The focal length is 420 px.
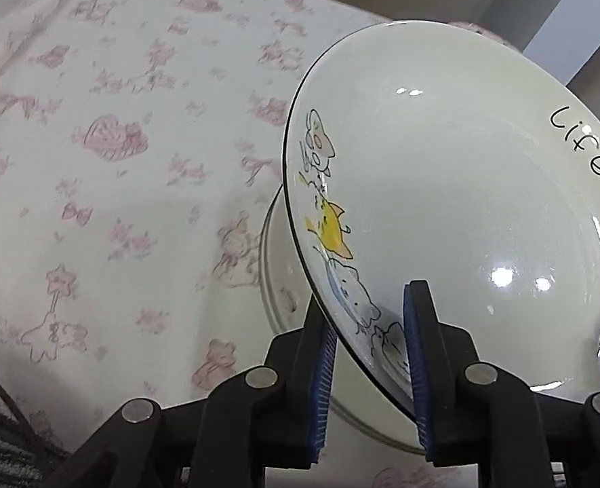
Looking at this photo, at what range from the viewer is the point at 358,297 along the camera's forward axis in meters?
0.124

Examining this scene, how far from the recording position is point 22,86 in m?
0.251

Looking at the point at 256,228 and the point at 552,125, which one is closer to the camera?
the point at 552,125

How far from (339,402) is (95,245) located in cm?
15.7

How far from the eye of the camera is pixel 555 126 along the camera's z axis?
0.628 feet

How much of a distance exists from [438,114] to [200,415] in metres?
0.162

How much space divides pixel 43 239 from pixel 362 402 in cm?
19.7

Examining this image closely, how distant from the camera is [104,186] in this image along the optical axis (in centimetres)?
23.6

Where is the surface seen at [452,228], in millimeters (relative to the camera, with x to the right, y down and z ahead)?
(62, -6, 163)

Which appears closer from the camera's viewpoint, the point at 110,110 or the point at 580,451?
the point at 580,451

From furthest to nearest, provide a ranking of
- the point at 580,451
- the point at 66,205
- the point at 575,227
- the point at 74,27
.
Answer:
the point at 74,27 > the point at 66,205 > the point at 575,227 > the point at 580,451

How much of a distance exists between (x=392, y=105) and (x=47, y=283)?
0.199m

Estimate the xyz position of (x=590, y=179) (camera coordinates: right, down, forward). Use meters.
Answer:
(0.160, -0.032, 0.188)

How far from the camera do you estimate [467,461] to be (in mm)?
67

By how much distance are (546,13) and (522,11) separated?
0.164 meters

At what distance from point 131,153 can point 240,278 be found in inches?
4.35

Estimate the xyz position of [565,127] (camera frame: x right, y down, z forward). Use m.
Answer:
(0.147, -0.062, 0.191)

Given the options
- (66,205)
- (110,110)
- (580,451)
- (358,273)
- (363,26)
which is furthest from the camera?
(363,26)

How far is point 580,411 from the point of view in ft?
0.215

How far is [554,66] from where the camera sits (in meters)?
1.136

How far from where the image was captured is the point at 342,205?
145mm

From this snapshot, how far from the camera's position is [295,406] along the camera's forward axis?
7.8cm

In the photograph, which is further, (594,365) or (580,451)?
(594,365)
